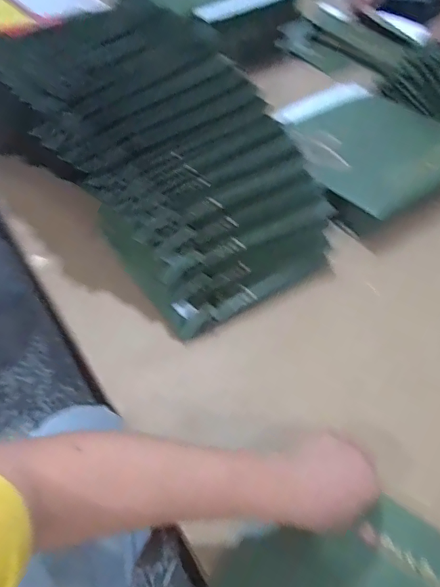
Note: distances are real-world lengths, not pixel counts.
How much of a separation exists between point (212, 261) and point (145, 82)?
0.25m

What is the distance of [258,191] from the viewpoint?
0.63 meters

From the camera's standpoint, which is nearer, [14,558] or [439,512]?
[14,558]

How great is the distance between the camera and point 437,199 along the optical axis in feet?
2.65

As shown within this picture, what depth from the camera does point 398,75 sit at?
3.268 ft

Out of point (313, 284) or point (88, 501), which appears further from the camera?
point (313, 284)

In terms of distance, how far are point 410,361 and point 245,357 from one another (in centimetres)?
20.5

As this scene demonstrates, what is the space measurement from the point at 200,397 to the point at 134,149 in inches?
12.91

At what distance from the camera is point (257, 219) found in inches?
24.65

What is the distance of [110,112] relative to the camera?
594 mm

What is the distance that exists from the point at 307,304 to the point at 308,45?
2.776 ft

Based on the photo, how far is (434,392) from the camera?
57.4cm

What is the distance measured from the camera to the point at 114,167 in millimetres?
591

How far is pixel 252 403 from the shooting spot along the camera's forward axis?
0.60 metres

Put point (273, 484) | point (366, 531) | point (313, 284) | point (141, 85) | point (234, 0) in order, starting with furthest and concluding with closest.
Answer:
point (234, 0) → point (313, 284) → point (141, 85) → point (366, 531) → point (273, 484)

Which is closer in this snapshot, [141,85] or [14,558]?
[14,558]

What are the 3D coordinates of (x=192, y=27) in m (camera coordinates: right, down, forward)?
(-0.036, -0.354, 0.620)

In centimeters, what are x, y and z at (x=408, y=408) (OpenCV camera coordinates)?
(22.5, 13.7, 57.5)

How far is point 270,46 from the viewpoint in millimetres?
1139

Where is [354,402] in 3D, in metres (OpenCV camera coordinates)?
(0.166, 0.134, 0.593)

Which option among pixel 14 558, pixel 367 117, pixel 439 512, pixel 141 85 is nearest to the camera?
pixel 14 558

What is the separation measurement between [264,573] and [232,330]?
0.29 metres

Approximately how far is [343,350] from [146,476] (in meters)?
0.36
